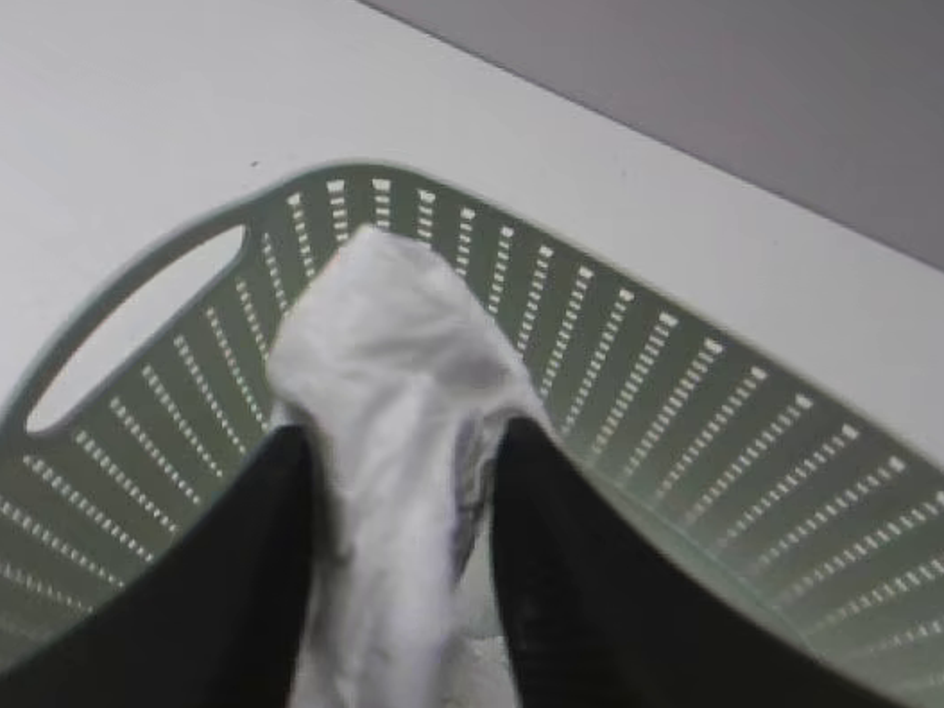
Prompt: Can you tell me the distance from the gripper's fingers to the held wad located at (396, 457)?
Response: Approx. 0.7 centimetres

